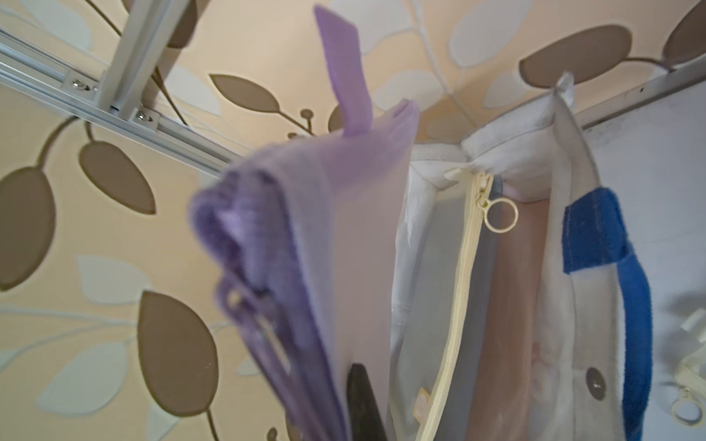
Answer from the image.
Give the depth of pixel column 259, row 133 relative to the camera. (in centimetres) 39.5 centimeters, roughly.
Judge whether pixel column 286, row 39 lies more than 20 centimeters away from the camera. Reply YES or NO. YES
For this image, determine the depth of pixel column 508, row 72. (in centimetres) The depth is 32.5 centimeters.
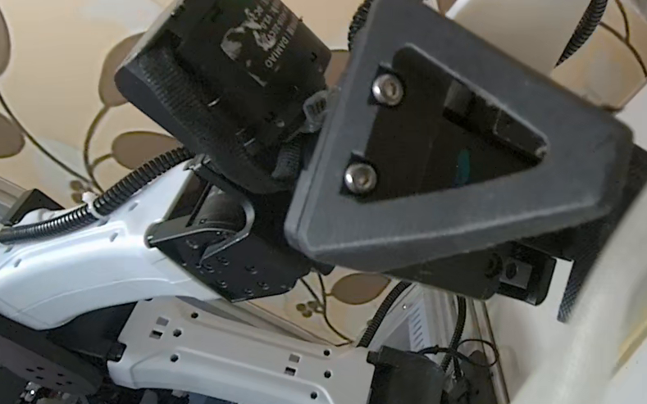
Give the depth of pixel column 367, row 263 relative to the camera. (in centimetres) 14.0 centimeters, roughly.
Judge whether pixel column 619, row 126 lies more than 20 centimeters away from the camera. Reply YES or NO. NO
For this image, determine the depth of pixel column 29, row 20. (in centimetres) The depth is 70.3 centimeters.
